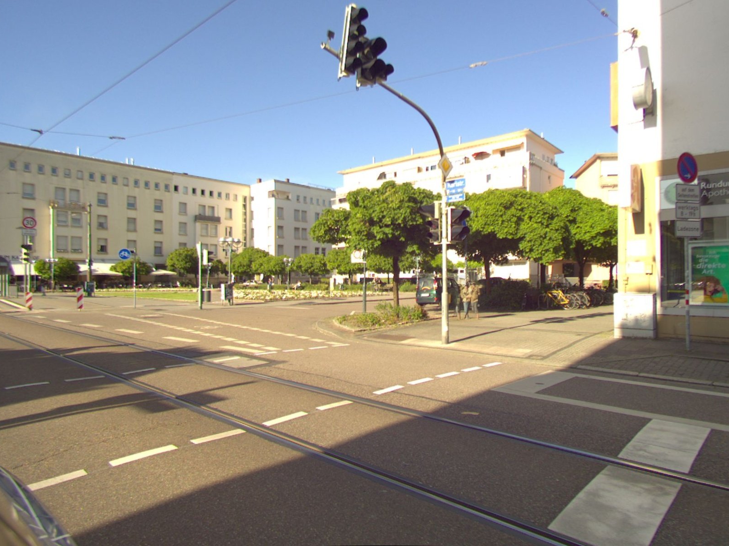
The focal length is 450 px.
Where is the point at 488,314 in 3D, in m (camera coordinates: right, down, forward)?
(4.80, 1.56, 17.31)

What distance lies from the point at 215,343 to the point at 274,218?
234 feet

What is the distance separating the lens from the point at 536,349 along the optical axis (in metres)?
9.12

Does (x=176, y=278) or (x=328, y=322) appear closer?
(x=328, y=322)

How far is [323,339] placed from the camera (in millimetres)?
11677

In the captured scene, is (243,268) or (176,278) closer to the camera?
(243,268)

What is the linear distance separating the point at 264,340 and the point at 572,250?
15.2 meters

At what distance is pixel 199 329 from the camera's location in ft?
45.3

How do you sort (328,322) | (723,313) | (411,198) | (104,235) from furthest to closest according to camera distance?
(104,235) > (328,322) > (411,198) > (723,313)

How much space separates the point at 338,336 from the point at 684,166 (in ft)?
29.6

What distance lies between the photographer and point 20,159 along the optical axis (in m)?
61.1

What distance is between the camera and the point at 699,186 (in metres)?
8.41

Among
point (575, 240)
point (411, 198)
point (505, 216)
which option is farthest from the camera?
point (575, 240)

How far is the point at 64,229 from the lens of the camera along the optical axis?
6375cm

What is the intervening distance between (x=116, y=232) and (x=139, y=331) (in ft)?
210

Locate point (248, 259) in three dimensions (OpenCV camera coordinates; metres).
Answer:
(-15.89, -1.81, 63.47)

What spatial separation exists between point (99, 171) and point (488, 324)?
70.4 metres

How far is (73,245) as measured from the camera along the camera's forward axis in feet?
212

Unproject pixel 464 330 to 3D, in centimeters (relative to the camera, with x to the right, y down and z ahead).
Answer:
(276, 152, 1240)

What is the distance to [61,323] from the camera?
53.6 feet

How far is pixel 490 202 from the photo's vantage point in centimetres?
1906

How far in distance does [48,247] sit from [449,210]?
2717 inches

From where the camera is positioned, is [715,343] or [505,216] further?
[505,216]
